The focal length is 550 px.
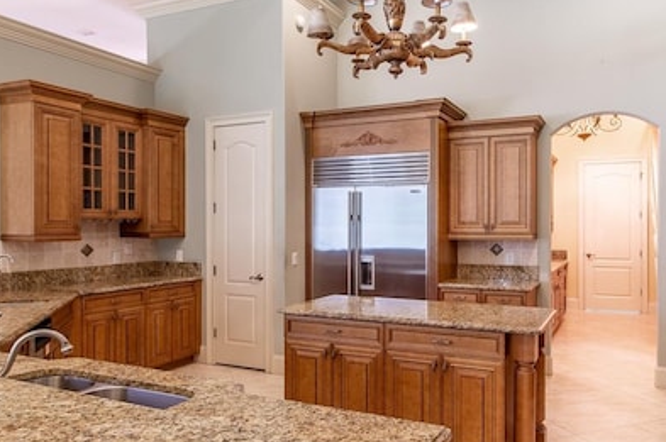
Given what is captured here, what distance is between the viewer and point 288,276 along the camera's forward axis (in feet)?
17.7

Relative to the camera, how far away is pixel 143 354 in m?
5.04

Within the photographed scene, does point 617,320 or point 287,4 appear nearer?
point 287,4

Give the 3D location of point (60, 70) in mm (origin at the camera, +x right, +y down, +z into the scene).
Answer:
(-2448, -1350, 5263)

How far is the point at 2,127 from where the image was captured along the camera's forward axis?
476 centimetres

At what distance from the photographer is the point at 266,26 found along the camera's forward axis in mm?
5444

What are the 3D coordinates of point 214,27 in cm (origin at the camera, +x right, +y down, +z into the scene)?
(-118, -193, 579)

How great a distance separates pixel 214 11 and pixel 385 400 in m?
4.37

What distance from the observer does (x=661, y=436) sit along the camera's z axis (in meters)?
3.52

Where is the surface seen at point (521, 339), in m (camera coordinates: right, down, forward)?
(0.98, 0.62, 2.79)

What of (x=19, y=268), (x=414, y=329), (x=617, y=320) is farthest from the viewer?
(x=617, y=320)

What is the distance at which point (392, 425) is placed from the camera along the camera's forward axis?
4.55 ft

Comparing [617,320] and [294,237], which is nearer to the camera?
[294,237]

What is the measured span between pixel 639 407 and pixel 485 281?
5.45 ft

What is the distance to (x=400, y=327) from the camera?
3079mm

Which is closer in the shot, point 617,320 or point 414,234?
point 414,234

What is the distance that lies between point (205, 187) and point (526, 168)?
10.4 feet

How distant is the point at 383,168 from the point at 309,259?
1.20 metres

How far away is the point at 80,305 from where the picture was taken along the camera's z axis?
14.8 ft

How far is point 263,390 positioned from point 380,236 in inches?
68.3

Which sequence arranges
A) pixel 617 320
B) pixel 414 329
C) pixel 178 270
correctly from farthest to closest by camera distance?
pixel 617 320
pixel 178 270
pixel 414 329

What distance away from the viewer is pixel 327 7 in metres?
5.92

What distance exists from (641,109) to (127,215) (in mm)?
4824
